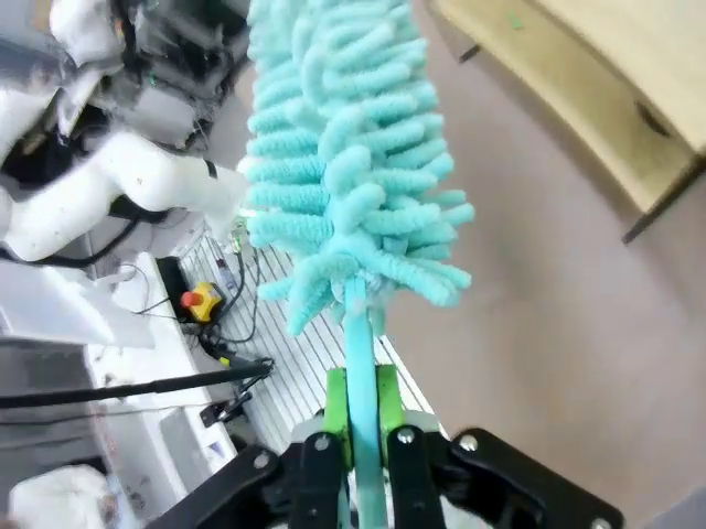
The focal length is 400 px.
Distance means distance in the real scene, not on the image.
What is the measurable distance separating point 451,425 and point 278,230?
0.537 meters

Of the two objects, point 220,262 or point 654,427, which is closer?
point 654,427

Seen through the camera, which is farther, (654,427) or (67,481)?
(67,481)

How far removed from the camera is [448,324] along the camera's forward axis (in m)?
0.586

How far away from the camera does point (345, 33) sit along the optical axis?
11.6 cm

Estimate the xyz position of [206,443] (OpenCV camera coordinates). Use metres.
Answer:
(-0.363, 0.427, 0.879)

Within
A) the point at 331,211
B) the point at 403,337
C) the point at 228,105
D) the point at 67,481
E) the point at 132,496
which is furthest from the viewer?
the point at 228,105

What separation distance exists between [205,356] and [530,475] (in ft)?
3.314

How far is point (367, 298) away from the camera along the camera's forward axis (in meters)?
0.124

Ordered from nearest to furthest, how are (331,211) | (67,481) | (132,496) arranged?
1. (331,211)
2. (132,496)
3. (67,481)

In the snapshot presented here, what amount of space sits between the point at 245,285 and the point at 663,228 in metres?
0.895

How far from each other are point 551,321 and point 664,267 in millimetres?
186

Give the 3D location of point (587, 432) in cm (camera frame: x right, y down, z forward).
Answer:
(33.3, 22.9, 46.5)

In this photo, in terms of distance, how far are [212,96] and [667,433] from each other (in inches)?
103.06

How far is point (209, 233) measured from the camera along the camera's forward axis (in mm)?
1068

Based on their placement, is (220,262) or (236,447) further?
(220,262)

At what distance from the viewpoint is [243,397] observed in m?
0.921

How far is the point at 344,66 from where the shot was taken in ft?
0.383

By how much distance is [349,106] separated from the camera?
117 millimetres

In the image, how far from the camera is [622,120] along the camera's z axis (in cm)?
33.7

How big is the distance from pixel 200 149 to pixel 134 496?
6.972 ft

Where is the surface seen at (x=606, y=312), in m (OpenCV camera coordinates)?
(0.348, 0.056, 0.470)

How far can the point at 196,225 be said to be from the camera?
1108 millimetres
